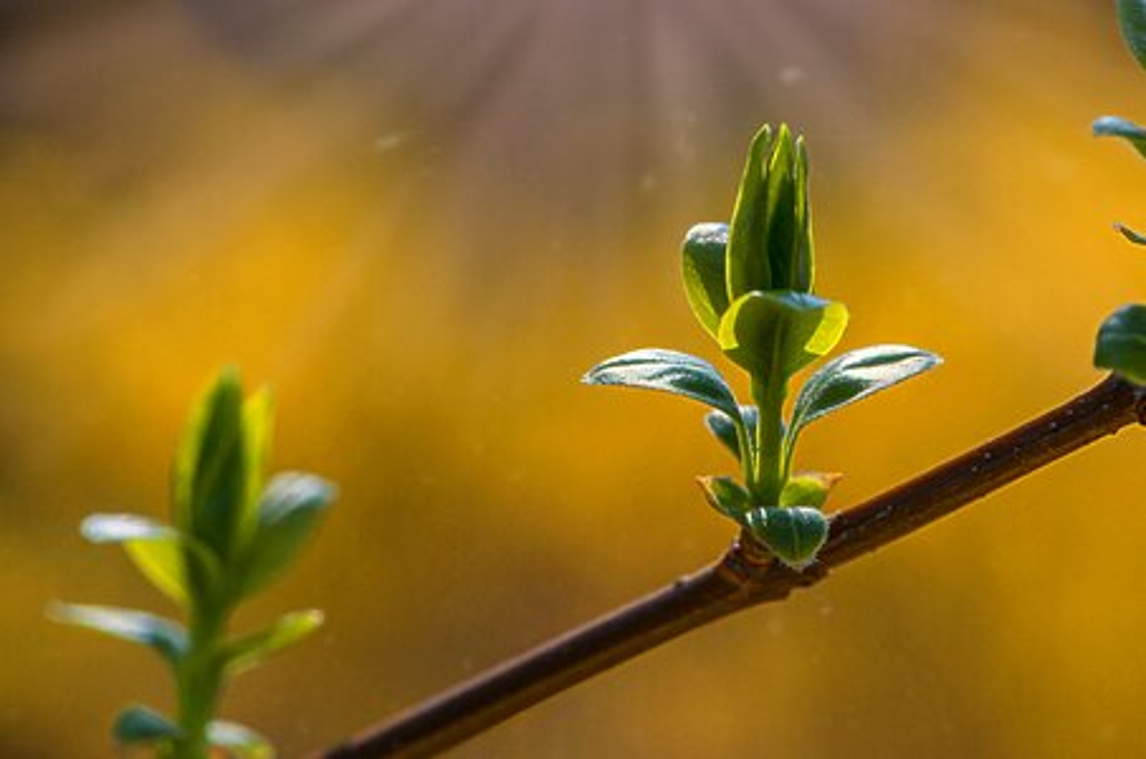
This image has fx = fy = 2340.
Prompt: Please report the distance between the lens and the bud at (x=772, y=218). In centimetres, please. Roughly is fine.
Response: About 22 cm.

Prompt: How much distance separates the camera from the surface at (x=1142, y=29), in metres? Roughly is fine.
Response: Roughly 0.22 m from the viewpoint.

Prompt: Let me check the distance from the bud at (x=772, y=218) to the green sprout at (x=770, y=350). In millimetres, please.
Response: Just about 13 mm.

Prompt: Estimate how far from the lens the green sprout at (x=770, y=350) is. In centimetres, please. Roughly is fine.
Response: I'd say 22 cm.

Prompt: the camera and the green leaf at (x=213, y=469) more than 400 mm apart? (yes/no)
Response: No.

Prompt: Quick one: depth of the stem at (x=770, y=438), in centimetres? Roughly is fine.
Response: Somewhere near 23 cm.

